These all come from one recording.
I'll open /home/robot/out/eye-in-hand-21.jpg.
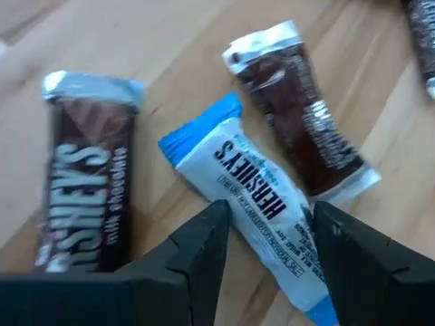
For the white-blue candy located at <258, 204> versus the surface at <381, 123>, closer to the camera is the white-blue candy located at <258, 204>.
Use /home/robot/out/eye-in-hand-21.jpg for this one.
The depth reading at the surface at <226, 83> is 124mm.
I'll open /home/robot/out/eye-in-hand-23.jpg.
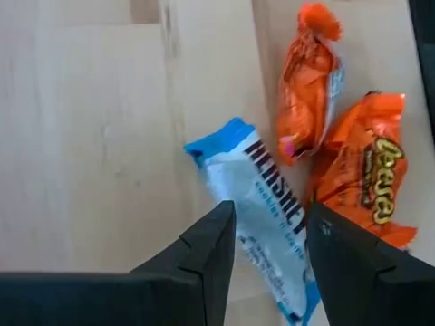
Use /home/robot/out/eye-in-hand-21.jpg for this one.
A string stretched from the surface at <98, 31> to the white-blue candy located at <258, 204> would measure 90mm.
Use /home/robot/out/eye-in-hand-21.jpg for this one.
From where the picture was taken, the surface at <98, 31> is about 118mm away.
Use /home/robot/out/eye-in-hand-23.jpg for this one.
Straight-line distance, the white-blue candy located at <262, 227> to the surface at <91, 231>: 69mm.
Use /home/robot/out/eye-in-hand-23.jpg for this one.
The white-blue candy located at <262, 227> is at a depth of 114mm.
